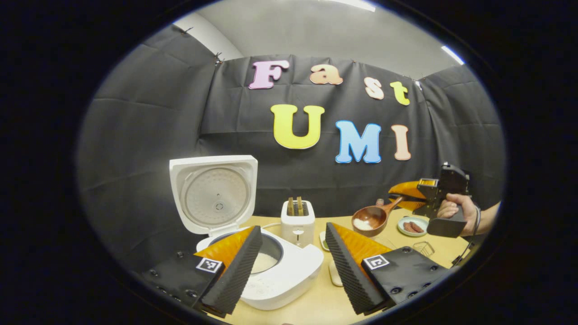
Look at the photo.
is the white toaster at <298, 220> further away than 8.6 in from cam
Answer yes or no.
yes

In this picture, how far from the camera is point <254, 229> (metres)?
about 0.132 m

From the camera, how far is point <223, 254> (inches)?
about 3.1 in

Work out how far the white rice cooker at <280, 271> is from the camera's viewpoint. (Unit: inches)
about 9.7 in

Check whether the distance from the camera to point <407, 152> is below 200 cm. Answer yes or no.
yes

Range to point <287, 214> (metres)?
about 0.584 m

